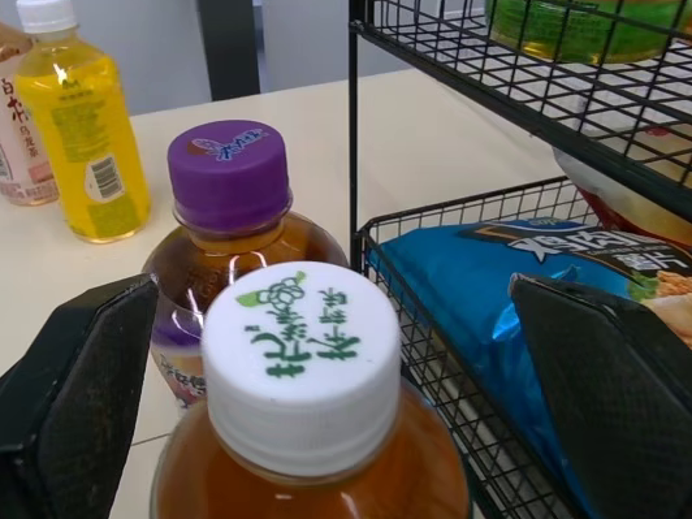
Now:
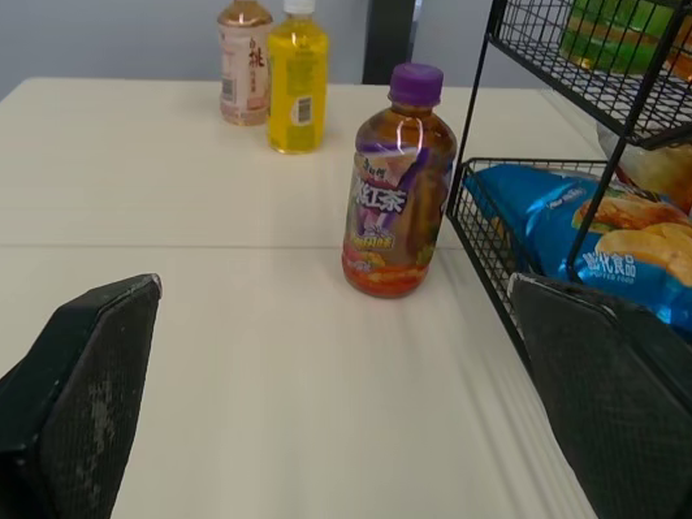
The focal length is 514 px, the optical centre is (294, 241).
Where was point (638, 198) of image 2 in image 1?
[681, 279]
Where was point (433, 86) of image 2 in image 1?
[267, 176]
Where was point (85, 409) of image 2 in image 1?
on the gripper
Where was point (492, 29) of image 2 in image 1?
[360, 13]
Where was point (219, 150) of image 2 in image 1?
out of view
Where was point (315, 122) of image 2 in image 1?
[131, 190]
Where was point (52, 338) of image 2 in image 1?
on the gripper
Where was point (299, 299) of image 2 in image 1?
out of view
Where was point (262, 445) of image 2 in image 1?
out of view
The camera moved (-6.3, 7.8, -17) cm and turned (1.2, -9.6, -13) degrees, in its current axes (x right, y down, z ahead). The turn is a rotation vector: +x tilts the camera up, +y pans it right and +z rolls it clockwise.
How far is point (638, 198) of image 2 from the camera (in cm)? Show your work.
In image 1: (681, 279)
Lens distortion: small
Corrected for the turn = (681, 279) rotated by (-1.2, 9.6, 13) degrees = (814, 408)
Shift in y = 408 − 198 = 210 px
Pixels from centre = 408 − 241 = 167 px
Depth = (focal length × move down − pixels from centre × move ahead) / shift = (514 × 7.8 − 167 × (-17)) / 210 = (4009.2 − (-2839)) / 210 = 6848.2 / 210 = 32.6 cm
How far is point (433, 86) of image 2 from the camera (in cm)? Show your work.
In image 1: (267, 176)
Lens distortion: small
Corrected for the turn = (267, 176) rotated by (-1.2, 9.6, 13) degrees = (367, 192)
Shift in y = 192 − 86 = 106 px
Pixels from centre = 192 − 241 = -49 px
Depth = (focal length × move down − pixels from centre × move ahead) / shift = (514 × 7.8 − (-49) × (-17)) / 106 = (4009.2 − 833) / 106 = 3176.2 / 106 = 30.0 cm
